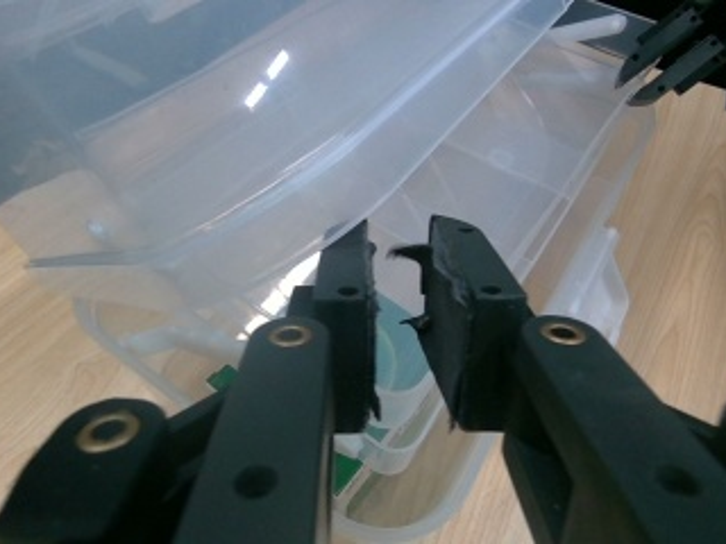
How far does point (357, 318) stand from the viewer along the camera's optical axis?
86mm

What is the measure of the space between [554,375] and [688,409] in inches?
11.59

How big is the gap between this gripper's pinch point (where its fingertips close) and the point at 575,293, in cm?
16.4

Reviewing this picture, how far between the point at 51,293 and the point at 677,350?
413mm

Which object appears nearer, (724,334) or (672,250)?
(724,334)

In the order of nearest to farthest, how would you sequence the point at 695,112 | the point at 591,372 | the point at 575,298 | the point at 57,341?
the point at 591,372 → the point at 575,298 → the point at 57,341 → the point at 695,112

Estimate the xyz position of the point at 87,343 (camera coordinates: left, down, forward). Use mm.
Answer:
(170, 44, 302)

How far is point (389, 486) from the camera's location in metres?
0.261

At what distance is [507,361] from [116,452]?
0.061 meters

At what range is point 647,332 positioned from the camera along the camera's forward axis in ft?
1.078

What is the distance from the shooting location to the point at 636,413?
6.0cm

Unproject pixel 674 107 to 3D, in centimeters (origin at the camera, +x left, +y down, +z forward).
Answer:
(-31.5, -16.6, 49.3)

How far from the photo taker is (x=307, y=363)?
72 millimetres

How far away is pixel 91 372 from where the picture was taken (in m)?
0.291

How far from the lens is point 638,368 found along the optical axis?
312 mm

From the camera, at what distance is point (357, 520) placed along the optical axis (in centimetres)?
25.1

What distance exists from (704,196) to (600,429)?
450 millimetres

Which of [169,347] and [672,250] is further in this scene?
[672,250]

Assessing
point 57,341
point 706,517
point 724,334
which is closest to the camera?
point 706,517

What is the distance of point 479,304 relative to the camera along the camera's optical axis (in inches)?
3.22

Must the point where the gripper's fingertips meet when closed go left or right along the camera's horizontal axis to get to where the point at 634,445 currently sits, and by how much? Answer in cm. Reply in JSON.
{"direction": "right", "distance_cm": 2.0}

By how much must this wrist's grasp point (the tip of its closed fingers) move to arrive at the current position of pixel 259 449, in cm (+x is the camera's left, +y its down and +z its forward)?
(2.2, 1.8, -5.5)

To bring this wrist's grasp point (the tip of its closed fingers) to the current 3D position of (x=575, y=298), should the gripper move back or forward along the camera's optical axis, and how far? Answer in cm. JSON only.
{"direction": "forward", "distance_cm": 13.3}

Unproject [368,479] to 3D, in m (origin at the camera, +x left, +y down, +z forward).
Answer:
(-0.003, 0.111, 0.263)

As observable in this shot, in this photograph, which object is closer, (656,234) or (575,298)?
(575,298)

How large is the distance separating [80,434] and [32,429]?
0.266 m
